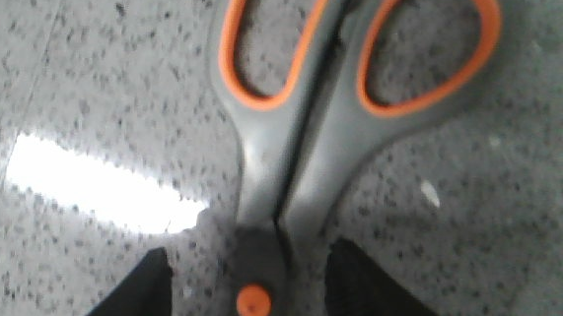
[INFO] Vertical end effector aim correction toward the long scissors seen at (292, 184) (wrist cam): up
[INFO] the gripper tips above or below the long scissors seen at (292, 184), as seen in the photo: below
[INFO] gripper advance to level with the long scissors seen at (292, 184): 0.03 m
